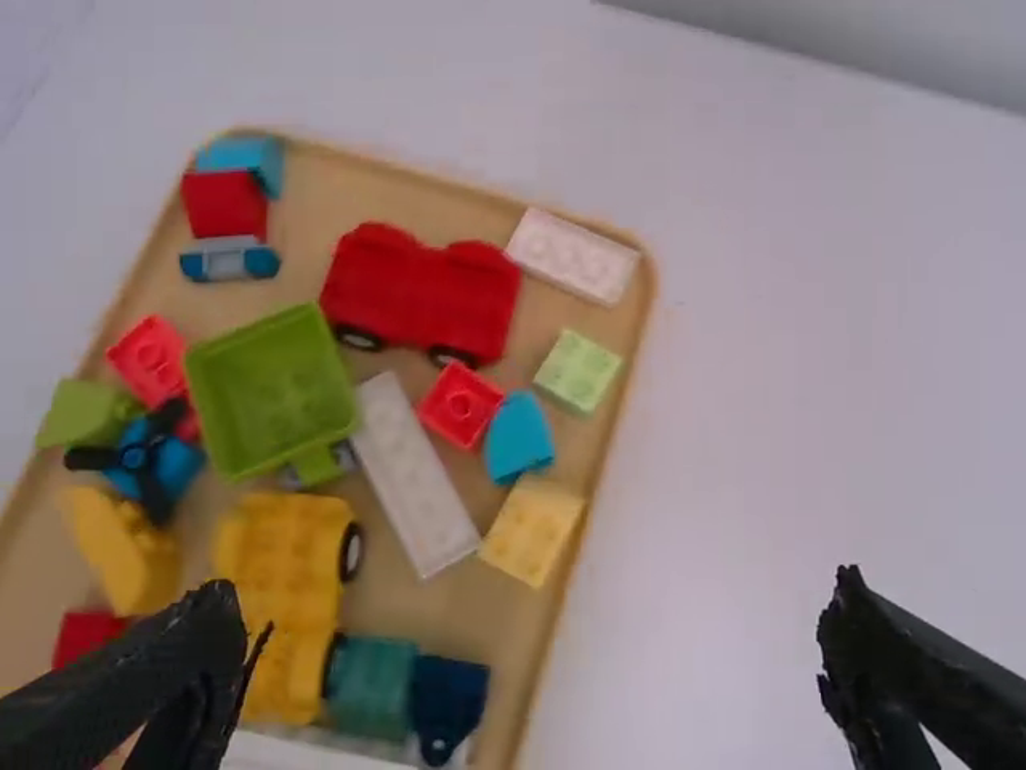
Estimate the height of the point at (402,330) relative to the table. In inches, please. 1.0
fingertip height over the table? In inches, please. 8.3
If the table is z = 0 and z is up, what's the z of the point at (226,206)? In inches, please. 1.0
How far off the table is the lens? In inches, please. 12.2
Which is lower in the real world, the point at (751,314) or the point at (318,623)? point at (751,314)
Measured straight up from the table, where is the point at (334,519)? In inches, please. 1.0
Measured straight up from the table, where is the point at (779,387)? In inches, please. 0.0
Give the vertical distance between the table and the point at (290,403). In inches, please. 1.1
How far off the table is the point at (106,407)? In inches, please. 1.3
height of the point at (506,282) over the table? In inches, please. 1.0
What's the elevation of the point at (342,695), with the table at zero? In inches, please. 1.0
